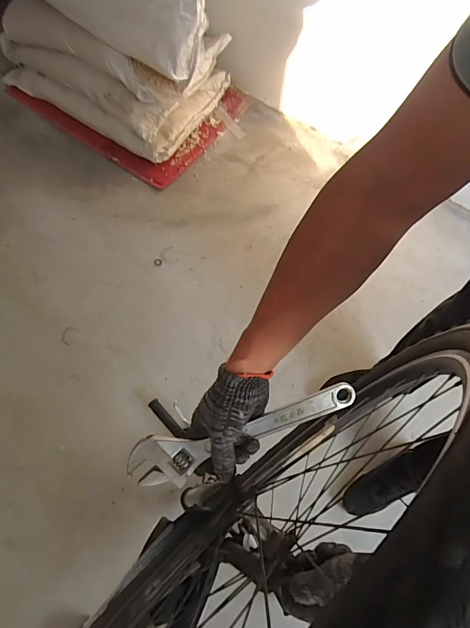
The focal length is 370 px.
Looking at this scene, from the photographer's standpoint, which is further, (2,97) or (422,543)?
(2,97)

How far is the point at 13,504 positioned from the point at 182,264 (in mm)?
859

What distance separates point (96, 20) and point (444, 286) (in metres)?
1.34

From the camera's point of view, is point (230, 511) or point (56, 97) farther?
point (56, 97)

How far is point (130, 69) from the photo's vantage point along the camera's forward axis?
3.711ft

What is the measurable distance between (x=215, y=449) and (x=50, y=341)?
0.95 m

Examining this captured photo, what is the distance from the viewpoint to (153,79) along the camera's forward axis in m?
1.17

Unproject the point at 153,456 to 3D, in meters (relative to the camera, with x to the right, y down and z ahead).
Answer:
(-0.098, 0.170, 0.442)

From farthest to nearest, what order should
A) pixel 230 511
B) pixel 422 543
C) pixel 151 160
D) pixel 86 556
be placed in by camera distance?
1. pixel 151 160
2. pixel 86 556
3. pixel 230 511
4. pixel 422 543

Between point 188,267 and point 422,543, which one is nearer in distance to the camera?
point 422,543

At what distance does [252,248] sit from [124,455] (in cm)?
76.3

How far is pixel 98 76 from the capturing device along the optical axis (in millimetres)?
1189

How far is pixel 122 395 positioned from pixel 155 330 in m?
0.22

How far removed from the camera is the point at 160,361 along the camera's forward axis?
1149mm

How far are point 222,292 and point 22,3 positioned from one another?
1.08 metres

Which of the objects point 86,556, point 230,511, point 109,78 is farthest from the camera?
point 109,78

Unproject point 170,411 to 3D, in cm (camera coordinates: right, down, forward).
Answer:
(-18.7, 28.0, 106.9)

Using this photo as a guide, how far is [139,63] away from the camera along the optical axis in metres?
1.12

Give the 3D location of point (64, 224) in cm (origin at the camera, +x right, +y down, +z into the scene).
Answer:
(-60.1, -31.3, 130.1)

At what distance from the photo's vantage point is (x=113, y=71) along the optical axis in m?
1.14

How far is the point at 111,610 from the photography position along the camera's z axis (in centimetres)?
52.3

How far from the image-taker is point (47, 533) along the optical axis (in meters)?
1.00

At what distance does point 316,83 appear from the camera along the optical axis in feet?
4.71
